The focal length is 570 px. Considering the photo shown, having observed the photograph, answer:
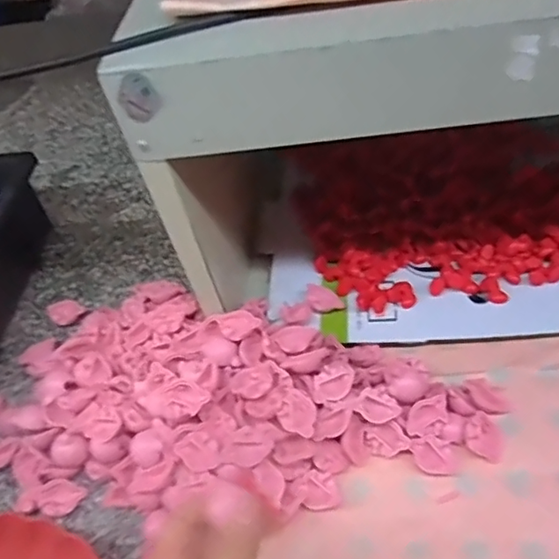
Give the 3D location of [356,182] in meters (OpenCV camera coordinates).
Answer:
(0.088, -0.109, 0.648)

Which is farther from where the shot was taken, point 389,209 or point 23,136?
point 23,136

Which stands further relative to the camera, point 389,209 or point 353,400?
point 389,209

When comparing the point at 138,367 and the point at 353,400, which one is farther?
the point at 138,367

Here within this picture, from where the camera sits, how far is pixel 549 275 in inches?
19.79

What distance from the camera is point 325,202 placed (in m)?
0.593

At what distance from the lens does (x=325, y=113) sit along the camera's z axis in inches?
13.92

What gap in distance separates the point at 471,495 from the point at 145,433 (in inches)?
9.88

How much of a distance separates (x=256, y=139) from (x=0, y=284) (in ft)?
1.211

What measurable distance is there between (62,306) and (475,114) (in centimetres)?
45.5

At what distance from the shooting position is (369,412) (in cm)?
43.8

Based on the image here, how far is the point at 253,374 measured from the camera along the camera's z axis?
0.453m

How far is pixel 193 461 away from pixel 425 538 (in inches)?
7.11

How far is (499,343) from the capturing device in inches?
19.60

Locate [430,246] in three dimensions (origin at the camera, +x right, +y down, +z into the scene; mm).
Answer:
(147, -31, 546)

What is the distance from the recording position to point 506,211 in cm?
55.1

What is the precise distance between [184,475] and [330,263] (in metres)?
0.248

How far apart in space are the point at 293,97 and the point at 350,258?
22.2cm

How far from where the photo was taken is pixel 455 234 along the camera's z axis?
1.823ft

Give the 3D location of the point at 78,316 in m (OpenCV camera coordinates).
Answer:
(-0.204, 0.039, 0.605)

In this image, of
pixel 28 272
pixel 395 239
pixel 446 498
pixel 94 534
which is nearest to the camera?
pixel 446 498

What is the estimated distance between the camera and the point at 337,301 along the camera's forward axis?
52.5 cm

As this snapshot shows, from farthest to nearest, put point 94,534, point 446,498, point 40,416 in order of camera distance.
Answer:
point 40,416 → point 94,534 → point 446,498
